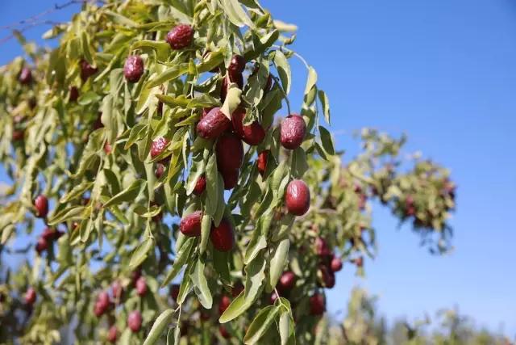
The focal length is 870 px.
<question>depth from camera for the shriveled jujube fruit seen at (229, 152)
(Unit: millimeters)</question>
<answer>814 millimeters.</answer>
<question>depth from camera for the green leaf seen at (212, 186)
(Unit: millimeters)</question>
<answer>786 millimeters.</answer>
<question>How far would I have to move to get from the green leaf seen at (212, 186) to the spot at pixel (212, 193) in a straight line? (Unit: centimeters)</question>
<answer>0.7 centimeters.</answer>
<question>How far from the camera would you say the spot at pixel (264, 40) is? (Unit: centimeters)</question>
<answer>86.9 centimeters.</answer>
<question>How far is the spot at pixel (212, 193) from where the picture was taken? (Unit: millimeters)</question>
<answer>788 millimeters.</answer>
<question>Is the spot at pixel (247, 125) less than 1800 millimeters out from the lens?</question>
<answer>Yes.</answer>
